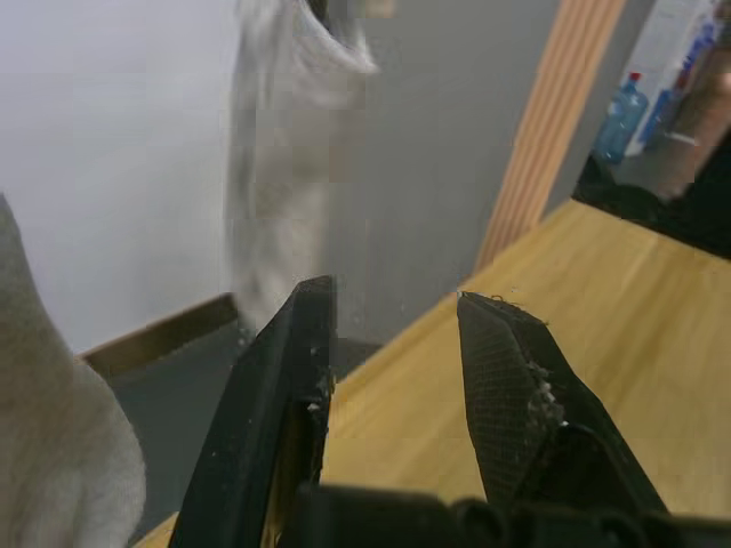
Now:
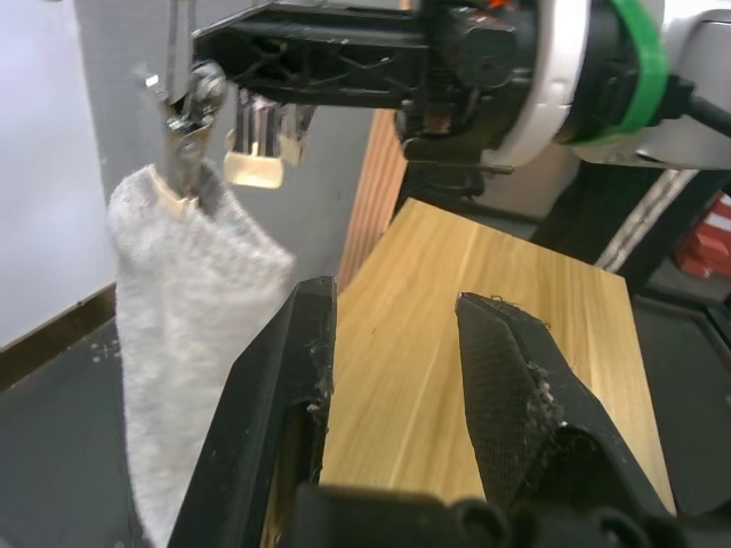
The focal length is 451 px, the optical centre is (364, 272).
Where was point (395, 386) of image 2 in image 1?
hidden
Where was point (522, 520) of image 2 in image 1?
on the gripper
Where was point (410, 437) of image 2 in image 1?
hidden
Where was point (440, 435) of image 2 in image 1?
hidden
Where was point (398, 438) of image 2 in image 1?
hidden
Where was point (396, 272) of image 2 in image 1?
[539, 270]
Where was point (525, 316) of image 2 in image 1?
on the gripper
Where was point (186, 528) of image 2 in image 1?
on the gripper
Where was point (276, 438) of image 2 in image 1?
on the gripper
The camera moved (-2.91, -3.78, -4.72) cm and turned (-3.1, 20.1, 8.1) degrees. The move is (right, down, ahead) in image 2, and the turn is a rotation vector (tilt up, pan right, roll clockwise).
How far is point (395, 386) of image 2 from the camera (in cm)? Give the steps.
Match in image 1: hidden, so can't triangulate
Depth by eye ≈ 38.1 cm
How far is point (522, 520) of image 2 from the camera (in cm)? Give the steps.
Match in image 1: it moves with the camera, so can't triangulate
Depth by eye ≈ 5.2 cm
